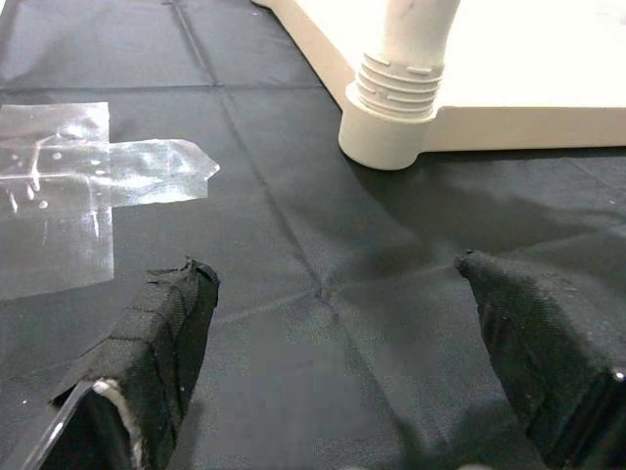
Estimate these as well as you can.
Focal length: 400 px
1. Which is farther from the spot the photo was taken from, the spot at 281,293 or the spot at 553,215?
The spot at 553,215
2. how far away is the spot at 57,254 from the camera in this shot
174mm
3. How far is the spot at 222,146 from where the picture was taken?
248mm
